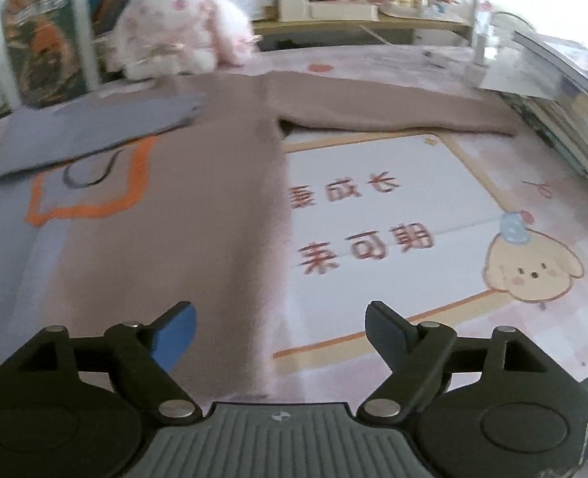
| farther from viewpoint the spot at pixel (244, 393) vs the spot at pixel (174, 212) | The spot at pixel (174, 212) |
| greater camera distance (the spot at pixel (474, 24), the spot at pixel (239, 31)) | The spot at pixel (474, 24) |
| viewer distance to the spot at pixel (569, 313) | 18.7 cm |
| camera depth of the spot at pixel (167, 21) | 40.4 cm |
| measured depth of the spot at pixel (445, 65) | 47.1 cm |
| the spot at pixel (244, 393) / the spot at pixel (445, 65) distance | 53.8 cm |
